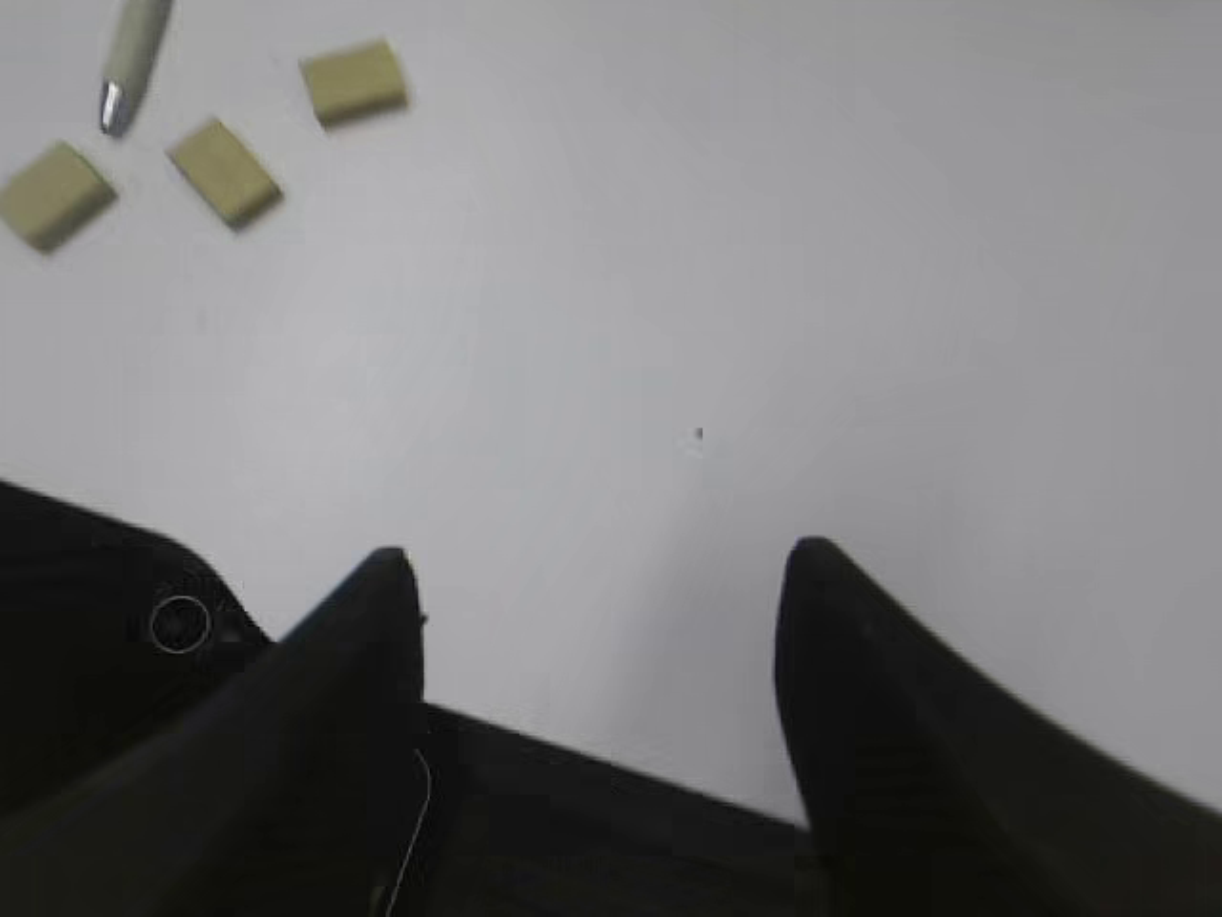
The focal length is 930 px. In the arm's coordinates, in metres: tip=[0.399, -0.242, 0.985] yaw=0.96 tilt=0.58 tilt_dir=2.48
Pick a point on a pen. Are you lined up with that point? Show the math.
Pen: pixel (121, 96)
Spot straight below the gripper: (573, 588)
Gap right in the image ≈ -0.150 m
Gap up in the image ≈ 0.162 m
Image right, in the arm's axes = (cos(yaw), sin(yaw)) = (cos(0.96), sin(0.96)) = (0.574, 0.819)
Image up, in the arm's axes = (-sin(yaw), cos(yaw)) = (-0.819, 0.574)
Move = gap right × image right + gap up × image up = -0.150 × (0.574, 0.819) + 0.162 × (-0.819, 0.574) = (-0.219, -0.030) m
Target = tip + move = (0.399, -0.242) + (-0.219, -0.030) = (0.180, -0.272) m
Length of the move = √((-0.219)² + (-0.030)²) = 0.221 m
Lined up (within 0.02 m)? 0.221 ≥ 0.02, so no
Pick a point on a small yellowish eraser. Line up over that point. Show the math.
Small yellowish eraser: pixel (58, 191)
Spot straight below the gripper: (573, 588)
Gap right in the image ≈ -0.166 m
Gap up in the image ≈ 0.127 m
Image right, in the arm's axes = (cos(yaw), sin(yaw)) = (cos(0.96), sin(0.96)) = (0.574, 0.819)
Image up, in the arm's axes = (-sin(yaw), cos(yaw)) = (-0.819, 0.574)
Move = gap right × image right + gap up × image up = -0.166 × (0.574, 0.819) + 0.127 × (-0.819, 0.574) = (-0.199, -0.063) m
Target = tip + move = (0.399, -0.242) + (-0.199, -0.063) = (0.200, -0.305) m
Length of the move = √((-0.199)² + (-0.063)²) = 0.209 m
Lined up before moving (within 0.02 m)? 0.209 ≥ 0.02, so no
